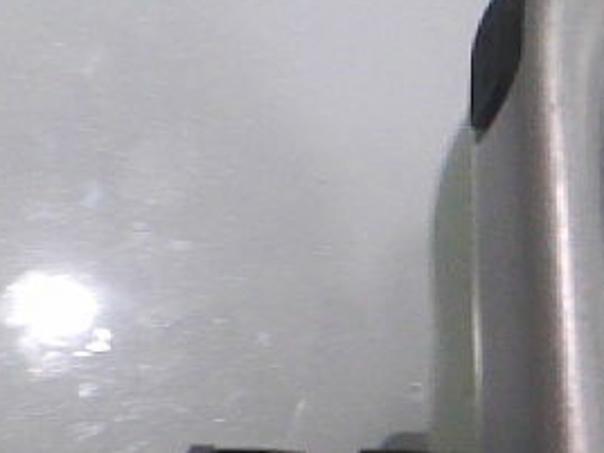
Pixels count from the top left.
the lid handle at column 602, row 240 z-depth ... 12 cm
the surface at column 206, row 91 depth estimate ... 32 cm
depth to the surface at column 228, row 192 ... 31 cm
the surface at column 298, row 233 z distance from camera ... 30 cm
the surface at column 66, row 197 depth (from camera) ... 30 cm
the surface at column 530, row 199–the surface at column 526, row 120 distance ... 1 cm
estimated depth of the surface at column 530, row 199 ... 12 cm
